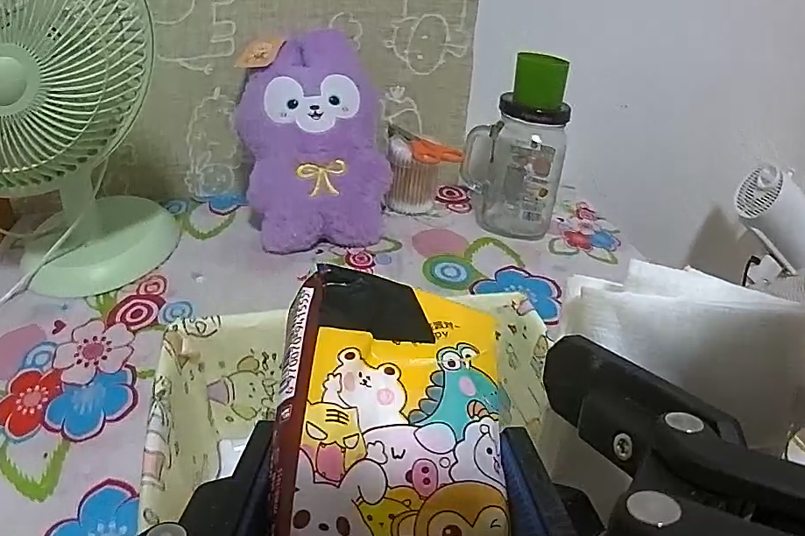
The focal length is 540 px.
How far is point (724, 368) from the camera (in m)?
0.101
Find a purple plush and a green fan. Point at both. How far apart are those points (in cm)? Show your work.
Purple plush: pixel (309, 112), depth ≈ 47.1 cm
Green fan: pixel (17, 73), depth ≈ 27.4 cm
Offset across the image ≈ 17.5 cm
Depth offset = 47.1 - 27.4 = 19.7 cm
Straight-line distance = √(offset across the image² + depth offset²) = √(17.5² + 19.7²) = 26.4 cm
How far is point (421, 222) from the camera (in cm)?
56.3
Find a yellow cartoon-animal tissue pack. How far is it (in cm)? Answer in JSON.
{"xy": [387, 428], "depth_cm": 10.3}
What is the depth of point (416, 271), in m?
0.489
